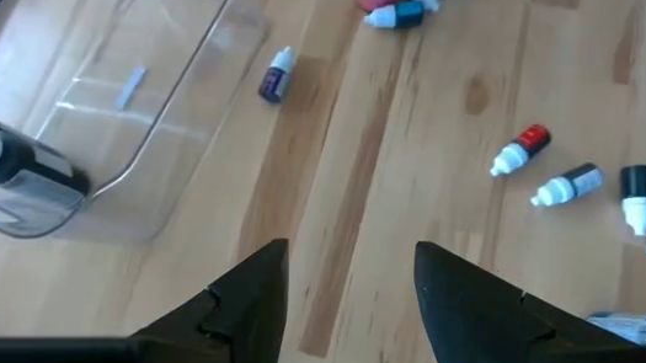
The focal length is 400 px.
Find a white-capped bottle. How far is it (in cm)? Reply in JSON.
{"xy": [581, 180], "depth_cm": 27.6}
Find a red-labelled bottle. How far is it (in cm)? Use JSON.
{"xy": [534, 138], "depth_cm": 28.8}
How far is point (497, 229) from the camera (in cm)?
29.0
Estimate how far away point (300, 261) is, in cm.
29.7
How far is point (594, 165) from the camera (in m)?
0.278
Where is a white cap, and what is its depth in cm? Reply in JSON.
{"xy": [638, 207], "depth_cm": 27.1}
